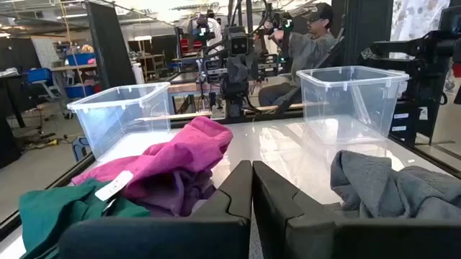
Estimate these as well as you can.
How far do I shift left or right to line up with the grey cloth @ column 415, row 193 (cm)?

Around 19.5 cm to the right.

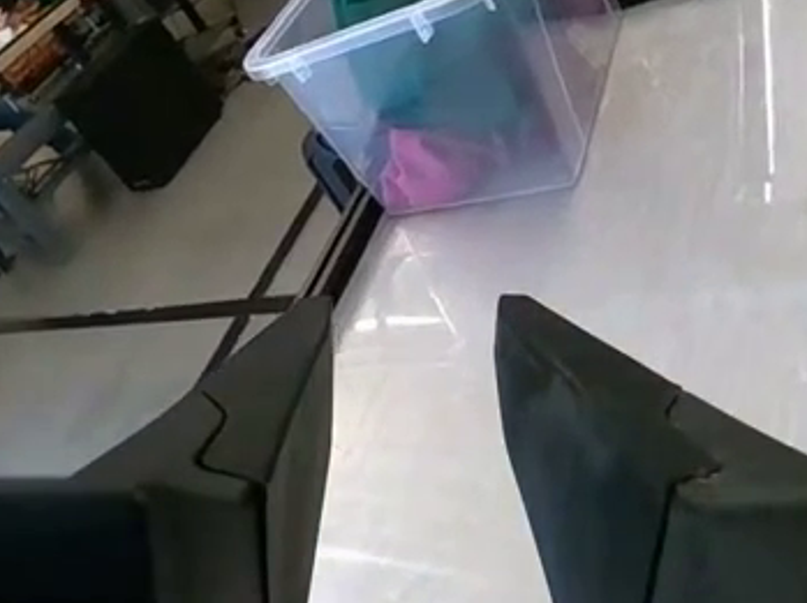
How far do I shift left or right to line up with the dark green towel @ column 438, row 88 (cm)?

Around 3.7 cm to the right.

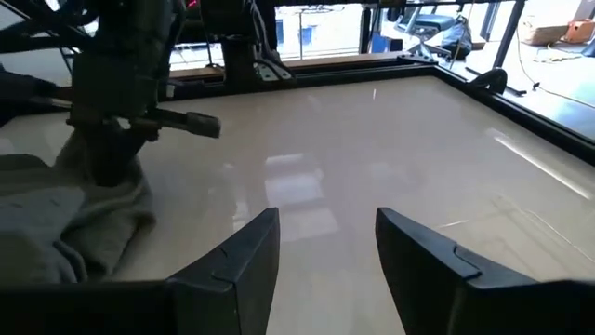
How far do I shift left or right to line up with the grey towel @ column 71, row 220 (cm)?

Around 16.6 cm to the left.

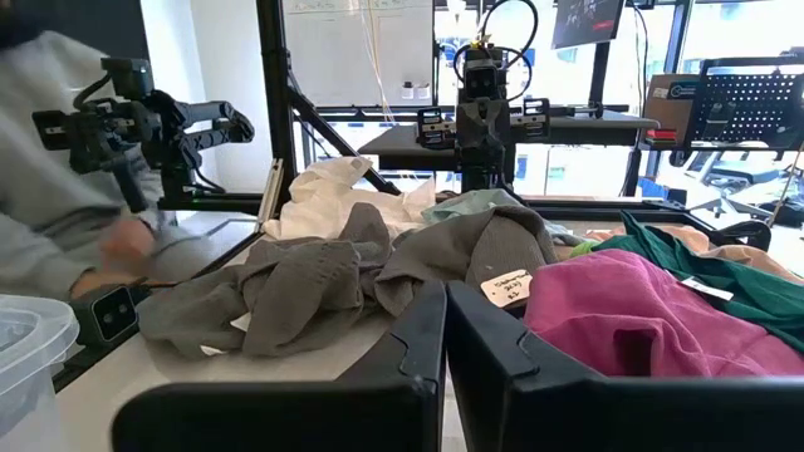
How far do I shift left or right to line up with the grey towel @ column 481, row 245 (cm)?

Around 6.7 cm to the right.

